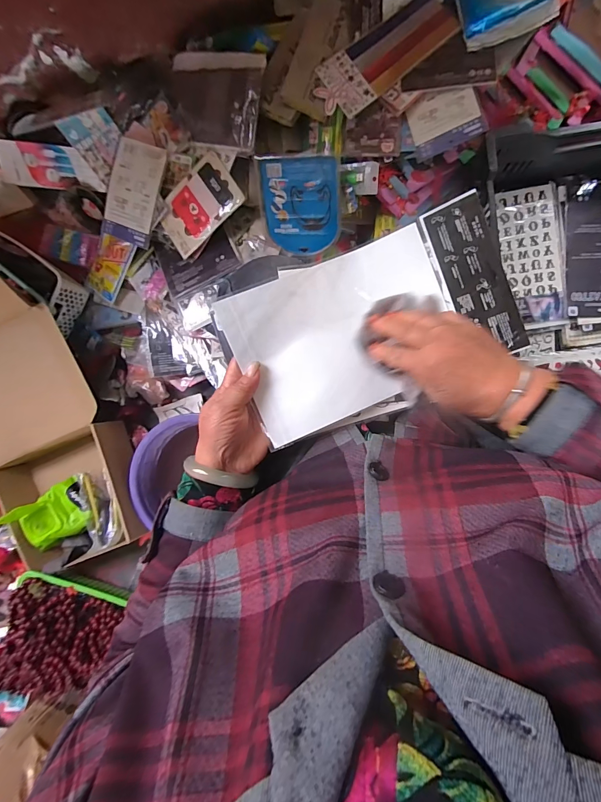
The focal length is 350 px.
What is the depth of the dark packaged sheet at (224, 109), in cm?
65.2
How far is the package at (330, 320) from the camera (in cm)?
35.4
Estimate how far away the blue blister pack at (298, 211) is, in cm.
67.1
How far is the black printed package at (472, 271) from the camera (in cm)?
34.6
